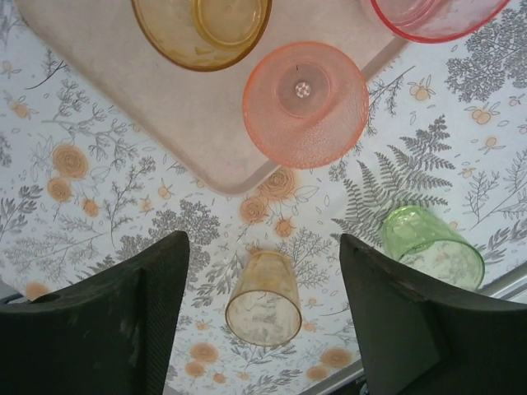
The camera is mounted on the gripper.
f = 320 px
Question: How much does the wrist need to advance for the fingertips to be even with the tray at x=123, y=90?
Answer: 18.9 centimetres.

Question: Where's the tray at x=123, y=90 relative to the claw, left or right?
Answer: Left.

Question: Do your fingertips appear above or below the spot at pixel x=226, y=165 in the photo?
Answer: Below.

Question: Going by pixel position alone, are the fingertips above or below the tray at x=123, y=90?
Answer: Below.

